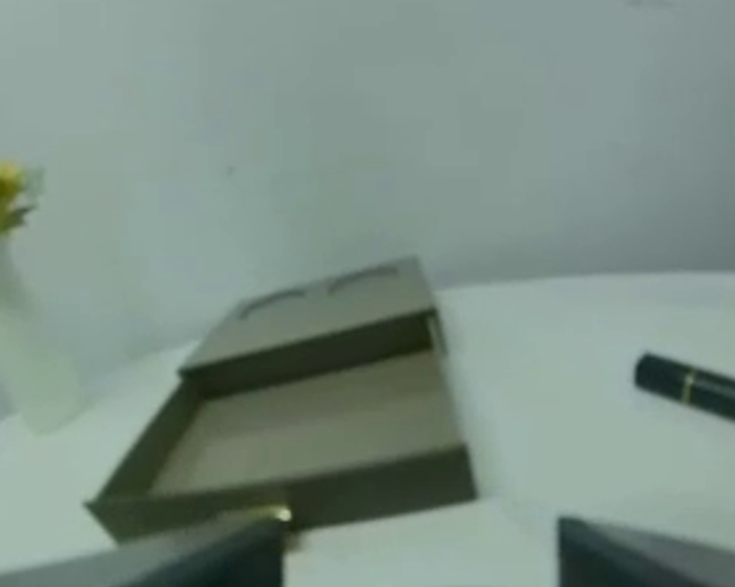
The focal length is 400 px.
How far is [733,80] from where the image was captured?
391 mm

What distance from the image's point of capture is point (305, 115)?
0.492 meters

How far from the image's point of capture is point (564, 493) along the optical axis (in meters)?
0.172

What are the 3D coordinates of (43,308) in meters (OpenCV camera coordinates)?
(-0.600, 0.016, 0.637)

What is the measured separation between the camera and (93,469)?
30.8cm

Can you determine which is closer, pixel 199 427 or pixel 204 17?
pixel 199 427

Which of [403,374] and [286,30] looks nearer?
[403,374]

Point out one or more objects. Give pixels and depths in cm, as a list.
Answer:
- box (263, 495): 18.9 cm

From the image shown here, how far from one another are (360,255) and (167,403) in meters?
0.316

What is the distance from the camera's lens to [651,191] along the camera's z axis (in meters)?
0.462

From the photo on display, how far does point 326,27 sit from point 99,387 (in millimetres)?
568

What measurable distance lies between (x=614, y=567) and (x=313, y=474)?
153mm

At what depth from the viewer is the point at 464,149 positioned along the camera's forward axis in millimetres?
482

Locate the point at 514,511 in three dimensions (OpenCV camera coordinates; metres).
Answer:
(0.072, 0.108, 0.171)

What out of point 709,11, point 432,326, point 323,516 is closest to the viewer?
point 323,516

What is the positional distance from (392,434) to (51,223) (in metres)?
0.672

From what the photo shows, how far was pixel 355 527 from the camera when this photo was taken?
190 mm

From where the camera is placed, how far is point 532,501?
174mm
